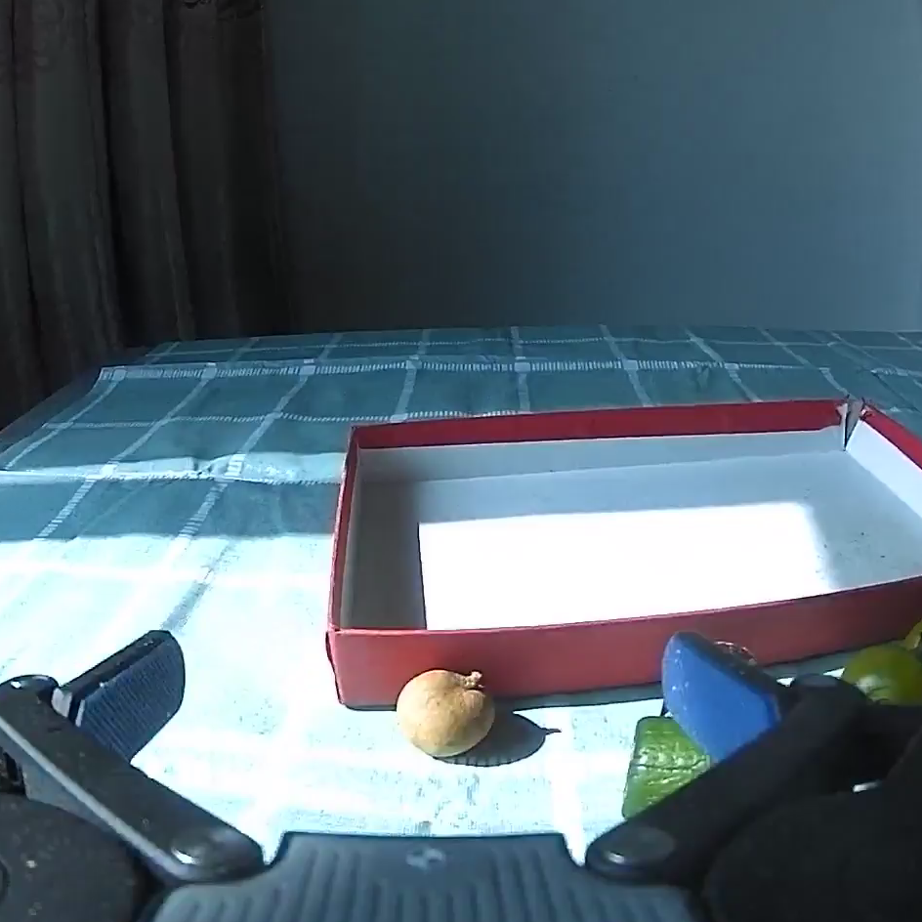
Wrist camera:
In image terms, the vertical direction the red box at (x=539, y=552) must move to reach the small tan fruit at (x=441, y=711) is down.
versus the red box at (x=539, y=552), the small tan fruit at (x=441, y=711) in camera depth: closer
